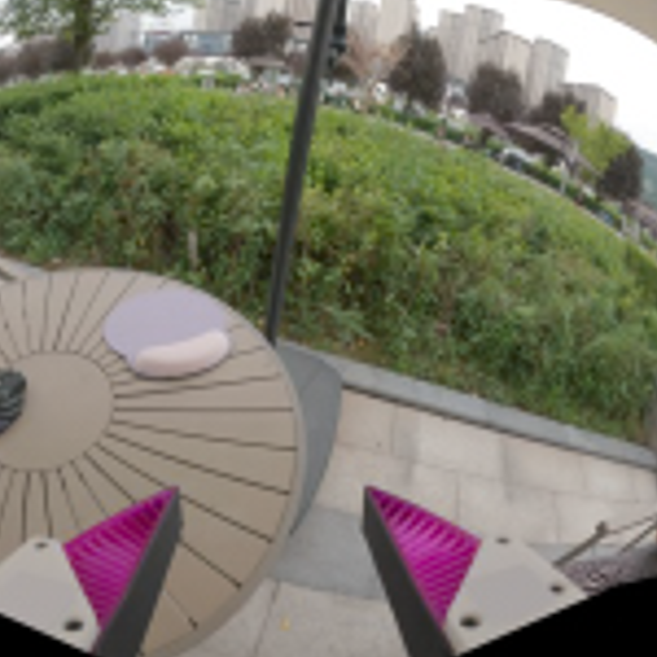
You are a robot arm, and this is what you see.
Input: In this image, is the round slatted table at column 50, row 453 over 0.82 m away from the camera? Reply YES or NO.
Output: NO
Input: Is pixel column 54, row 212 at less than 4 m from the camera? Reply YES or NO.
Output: YES
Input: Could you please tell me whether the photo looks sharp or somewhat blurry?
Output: The photo looks somewhat blurry, with little fine detail.
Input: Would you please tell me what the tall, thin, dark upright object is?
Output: A dark pole
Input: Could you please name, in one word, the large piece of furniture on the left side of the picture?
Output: Table
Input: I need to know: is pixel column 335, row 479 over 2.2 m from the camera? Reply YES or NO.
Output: NO
